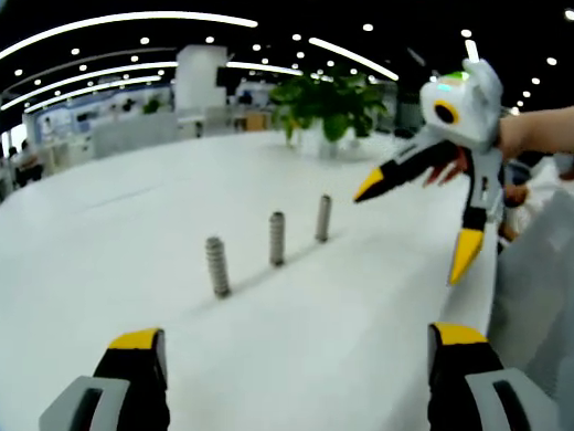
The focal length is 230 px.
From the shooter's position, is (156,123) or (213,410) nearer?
(213,410)

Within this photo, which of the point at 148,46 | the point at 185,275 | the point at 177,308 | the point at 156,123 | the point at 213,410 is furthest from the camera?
the point at 148,46

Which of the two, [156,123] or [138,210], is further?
[156,123]

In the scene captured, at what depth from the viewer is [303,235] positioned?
300mm

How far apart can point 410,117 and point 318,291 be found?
5.460 metres

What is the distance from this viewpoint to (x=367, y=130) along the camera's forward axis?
0.701 m

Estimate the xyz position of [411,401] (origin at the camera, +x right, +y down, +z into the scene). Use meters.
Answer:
(0.084, 0.127, 0.105)

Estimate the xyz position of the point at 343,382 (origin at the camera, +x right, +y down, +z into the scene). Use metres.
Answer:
(0.038, 0.114, 0.127)

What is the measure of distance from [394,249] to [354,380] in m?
0.188

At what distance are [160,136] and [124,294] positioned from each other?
99.5 centimetres

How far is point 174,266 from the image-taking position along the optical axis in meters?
0.229

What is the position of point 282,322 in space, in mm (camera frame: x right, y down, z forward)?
(-4, 86, 177)

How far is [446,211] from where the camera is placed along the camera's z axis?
1.309ft

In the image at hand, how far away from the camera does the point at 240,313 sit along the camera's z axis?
0.183 metres

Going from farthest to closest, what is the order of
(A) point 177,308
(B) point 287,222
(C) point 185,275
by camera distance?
(B) point 287,222 → (C) point 185,275 → (A) point 177,308

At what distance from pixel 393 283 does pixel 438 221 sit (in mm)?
217

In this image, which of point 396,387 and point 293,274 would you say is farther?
point 293,274

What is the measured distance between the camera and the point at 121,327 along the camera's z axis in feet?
0.486

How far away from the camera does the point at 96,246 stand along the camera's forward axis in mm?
242

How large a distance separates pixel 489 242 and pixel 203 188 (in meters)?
0.543

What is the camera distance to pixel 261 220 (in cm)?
33.2

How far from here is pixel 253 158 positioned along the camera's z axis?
0.669 meters

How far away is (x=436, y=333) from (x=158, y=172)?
2.074ft
